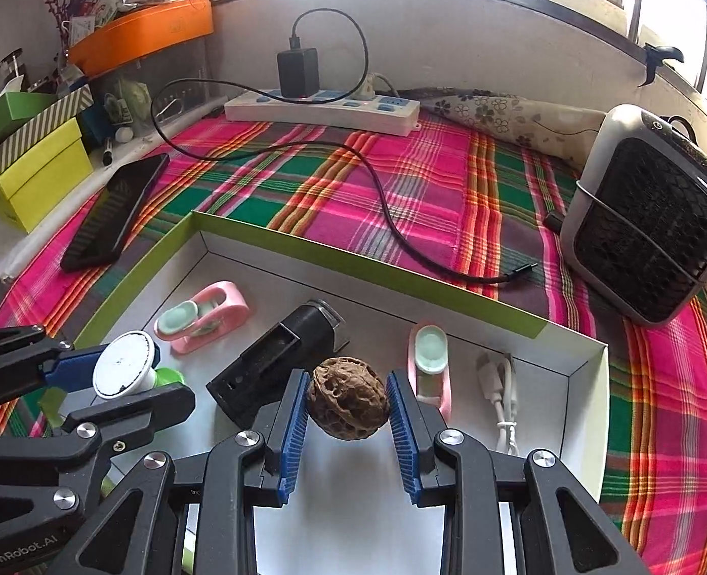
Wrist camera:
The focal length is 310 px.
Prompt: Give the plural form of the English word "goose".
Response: Geese

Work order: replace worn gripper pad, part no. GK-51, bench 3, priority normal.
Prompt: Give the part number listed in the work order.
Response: GK-51

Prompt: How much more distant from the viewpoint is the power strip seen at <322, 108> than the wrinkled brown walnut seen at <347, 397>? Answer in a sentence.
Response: The power strip seen at <322, 108> sits deeper in the scene than the wrinkled brown walnut seen at <347, 397>, by 0.216 meters.

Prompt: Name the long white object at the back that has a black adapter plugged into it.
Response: A power strip

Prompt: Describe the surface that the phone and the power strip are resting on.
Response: A colorful plaid cloth

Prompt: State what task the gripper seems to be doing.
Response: Picking up or placing a walnut

